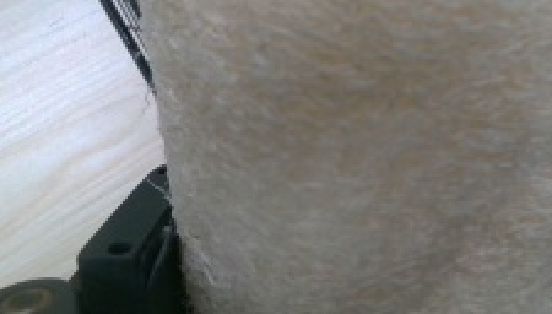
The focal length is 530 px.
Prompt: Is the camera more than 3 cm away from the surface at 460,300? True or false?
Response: True.

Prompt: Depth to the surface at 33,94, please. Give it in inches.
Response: That's 10.0 in.

